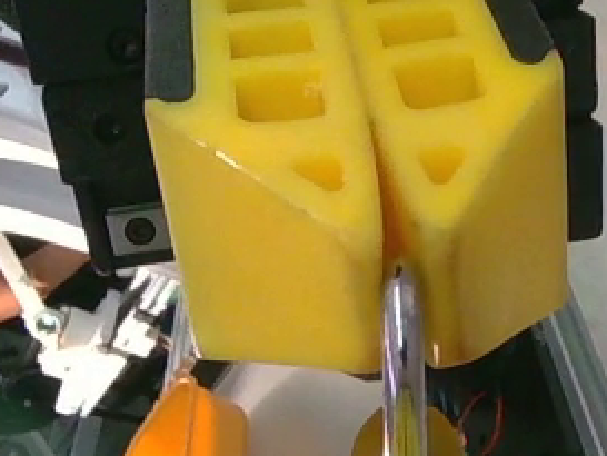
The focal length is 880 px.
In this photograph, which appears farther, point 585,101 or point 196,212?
point 585,101

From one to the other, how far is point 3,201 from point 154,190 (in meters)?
0.291

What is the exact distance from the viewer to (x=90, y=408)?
1422 millimetres

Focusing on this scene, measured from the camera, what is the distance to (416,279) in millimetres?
84

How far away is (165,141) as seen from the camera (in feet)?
0.330

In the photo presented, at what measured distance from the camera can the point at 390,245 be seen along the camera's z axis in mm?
89

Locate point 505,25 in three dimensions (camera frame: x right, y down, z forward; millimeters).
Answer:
(26, -26, 108)

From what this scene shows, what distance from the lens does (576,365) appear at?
1.443ft

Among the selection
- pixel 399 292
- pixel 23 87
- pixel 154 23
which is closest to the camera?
pixel 399 292

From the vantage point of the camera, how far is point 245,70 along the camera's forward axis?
10.4 centimetres

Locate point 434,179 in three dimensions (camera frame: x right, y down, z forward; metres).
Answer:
(0.014, -0.005, 0.092)

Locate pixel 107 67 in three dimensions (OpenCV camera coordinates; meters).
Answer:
(-0.033, -0.027, 0.151)

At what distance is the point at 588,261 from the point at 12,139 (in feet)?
0.995

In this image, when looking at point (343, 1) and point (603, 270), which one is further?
point (603, 270)

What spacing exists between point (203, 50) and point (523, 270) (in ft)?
0.154

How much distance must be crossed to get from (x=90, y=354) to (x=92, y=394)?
0.290 feet

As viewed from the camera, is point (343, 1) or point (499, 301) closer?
point (499, 301)

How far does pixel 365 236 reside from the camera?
3.30 inches

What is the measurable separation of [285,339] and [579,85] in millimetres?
89

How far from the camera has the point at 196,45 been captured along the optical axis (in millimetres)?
109

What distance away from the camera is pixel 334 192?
0.093 m

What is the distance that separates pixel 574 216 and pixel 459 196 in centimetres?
8.4

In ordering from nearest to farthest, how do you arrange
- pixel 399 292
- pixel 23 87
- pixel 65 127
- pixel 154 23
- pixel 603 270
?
pixel 399 292 < pixel 154 23 < pixel 65 127 < pixel 23 87 < pixel 603 270
